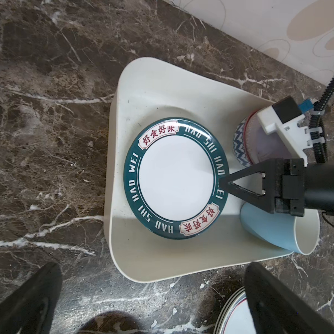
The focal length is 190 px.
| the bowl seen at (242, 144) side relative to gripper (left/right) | right |
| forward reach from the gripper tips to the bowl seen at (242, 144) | 9.7 in |
